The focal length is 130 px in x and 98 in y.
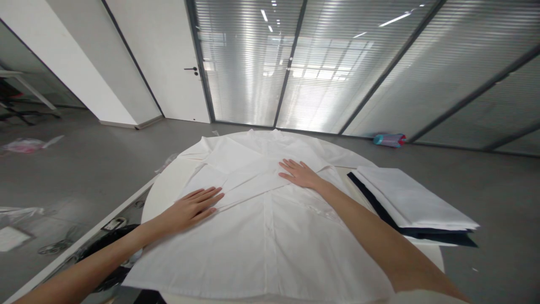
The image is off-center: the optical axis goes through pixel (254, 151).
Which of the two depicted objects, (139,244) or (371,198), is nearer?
(139,244)

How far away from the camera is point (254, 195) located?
384 millimetres

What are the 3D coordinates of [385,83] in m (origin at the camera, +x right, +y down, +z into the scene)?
(2.132, -1.469, 2.172)

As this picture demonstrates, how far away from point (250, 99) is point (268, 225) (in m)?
4.24

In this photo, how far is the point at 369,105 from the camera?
85.85 inches

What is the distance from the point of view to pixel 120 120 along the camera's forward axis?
204.2 centimetres

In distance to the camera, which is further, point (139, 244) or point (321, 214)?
point (321, 214)

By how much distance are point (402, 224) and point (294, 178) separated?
253 millimetres

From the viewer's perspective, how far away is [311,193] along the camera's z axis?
1.299 feet

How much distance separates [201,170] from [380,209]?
0.52 metres

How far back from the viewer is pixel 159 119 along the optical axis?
2417mm

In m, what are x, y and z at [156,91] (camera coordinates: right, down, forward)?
(-1.508, -1.231, 2.057)

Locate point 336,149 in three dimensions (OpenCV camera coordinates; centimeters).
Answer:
(38.1, -1.9, 61.9)

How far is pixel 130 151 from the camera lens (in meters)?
1.73

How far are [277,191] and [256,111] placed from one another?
196.35 inches

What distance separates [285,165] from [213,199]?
28.2cm

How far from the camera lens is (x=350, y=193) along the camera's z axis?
412 mm

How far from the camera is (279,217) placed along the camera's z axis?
33.3 cm

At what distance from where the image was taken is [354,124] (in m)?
2.22

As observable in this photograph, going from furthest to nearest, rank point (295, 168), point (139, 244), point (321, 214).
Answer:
point (295, 168) → point (321, 214) → point (139, 244)

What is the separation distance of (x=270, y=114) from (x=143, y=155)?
2.55 metres

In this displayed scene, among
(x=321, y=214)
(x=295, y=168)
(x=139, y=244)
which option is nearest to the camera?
(x=139, y=244)
